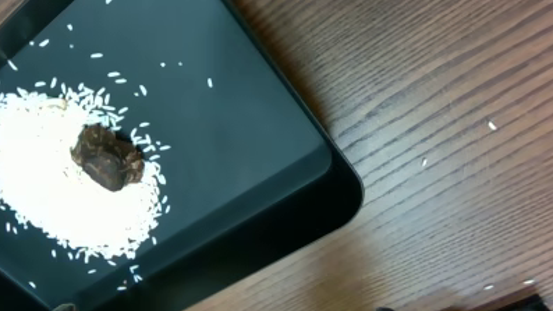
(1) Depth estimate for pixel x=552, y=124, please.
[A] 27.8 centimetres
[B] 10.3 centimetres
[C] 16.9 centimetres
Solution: [A] 27.8 centimetres
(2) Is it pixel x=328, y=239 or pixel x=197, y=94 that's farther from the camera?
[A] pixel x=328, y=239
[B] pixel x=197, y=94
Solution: [A] pixel x=328, y=239
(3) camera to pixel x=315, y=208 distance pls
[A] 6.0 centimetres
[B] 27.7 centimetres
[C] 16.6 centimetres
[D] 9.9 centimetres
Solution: [B] 27.7 centimetres
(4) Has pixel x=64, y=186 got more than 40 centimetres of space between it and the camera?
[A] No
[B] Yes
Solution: [A] No
